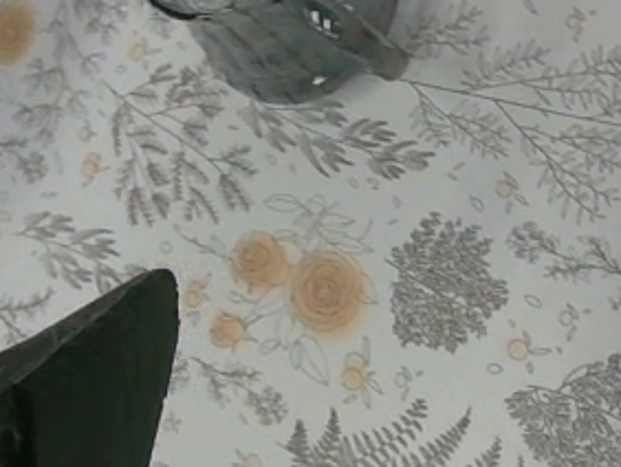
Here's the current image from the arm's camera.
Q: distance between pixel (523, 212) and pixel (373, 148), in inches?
3.2

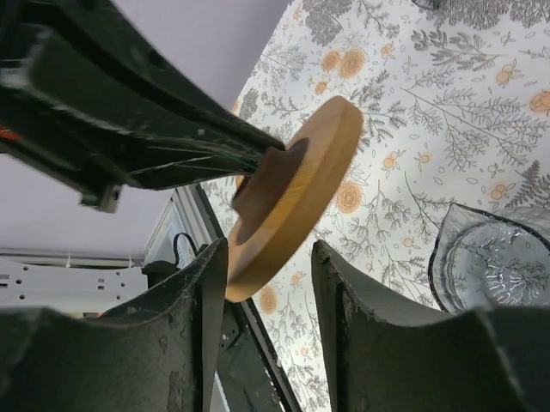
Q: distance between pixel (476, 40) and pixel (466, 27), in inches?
0.8

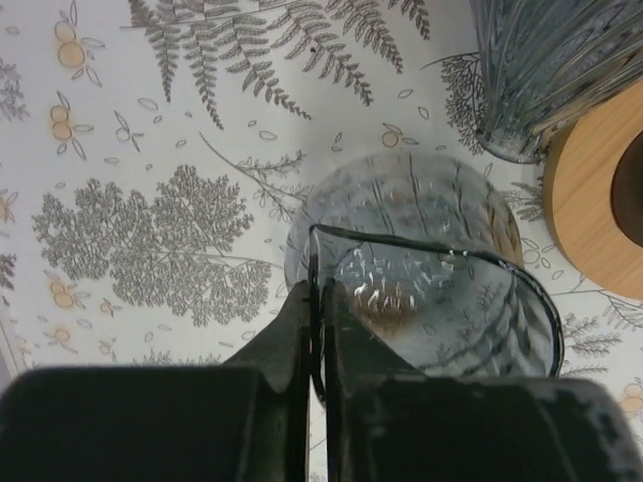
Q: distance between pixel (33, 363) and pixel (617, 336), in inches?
13.4

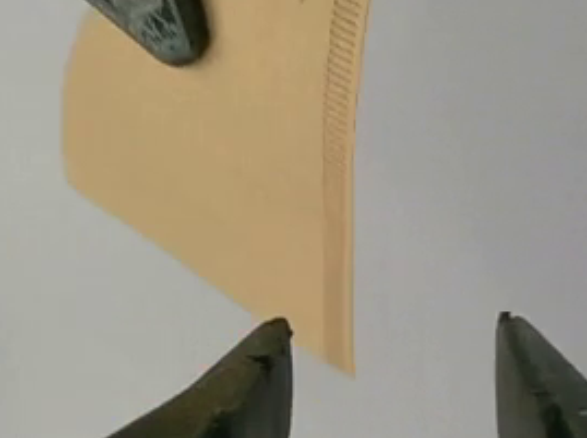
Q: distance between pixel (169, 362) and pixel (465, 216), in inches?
11.1

